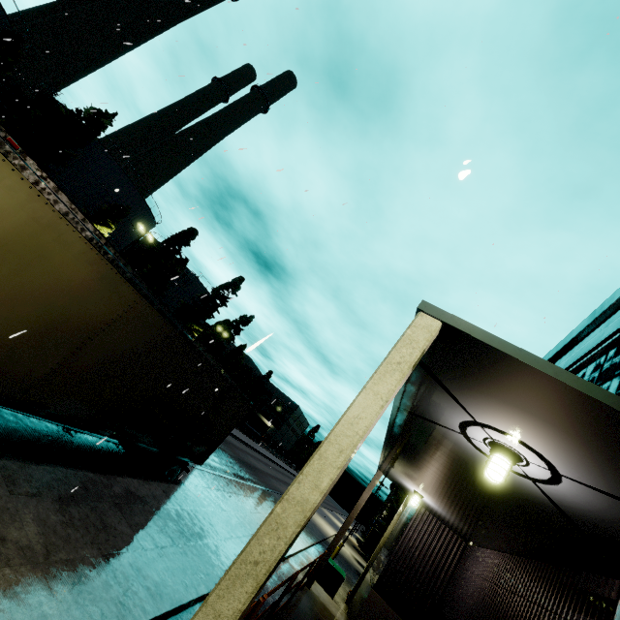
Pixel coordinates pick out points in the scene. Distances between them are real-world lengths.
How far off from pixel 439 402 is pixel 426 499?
835cm

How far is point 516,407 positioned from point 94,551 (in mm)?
6753

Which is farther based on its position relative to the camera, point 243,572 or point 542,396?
point 542,396

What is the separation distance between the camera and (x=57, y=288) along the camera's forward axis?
4.70 meters

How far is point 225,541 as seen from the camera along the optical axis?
31.8 ft

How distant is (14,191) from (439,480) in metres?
9.62

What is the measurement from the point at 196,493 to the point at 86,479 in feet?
18.0

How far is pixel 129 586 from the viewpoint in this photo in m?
5.10

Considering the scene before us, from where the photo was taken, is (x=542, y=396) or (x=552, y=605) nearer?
(x=542, y=396)

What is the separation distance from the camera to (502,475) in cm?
399

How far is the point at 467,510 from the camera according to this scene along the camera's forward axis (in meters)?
7.91

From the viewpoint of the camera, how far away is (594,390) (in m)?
2.51

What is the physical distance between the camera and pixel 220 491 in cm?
1386

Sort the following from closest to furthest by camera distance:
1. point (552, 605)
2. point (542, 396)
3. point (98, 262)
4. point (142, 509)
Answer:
point (542, 396) → point (98, 262) → point (552, 605) → point (142, 509)

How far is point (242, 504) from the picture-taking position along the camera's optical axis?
49.3 feet

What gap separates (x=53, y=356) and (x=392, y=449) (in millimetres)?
8068

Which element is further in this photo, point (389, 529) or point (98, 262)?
point (389, 529)

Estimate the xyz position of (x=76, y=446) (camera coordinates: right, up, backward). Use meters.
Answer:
(-5.67, -3.30, -7.51)

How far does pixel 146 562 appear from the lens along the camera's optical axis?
19.5 ft

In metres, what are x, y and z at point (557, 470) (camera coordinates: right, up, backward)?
(2.91, -1.88, -3.64)

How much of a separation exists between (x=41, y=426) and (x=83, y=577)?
394cm

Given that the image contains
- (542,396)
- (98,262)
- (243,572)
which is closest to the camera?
(243,572)

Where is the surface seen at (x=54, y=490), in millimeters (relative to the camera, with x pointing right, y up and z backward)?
(-4635, -3281, -5629)
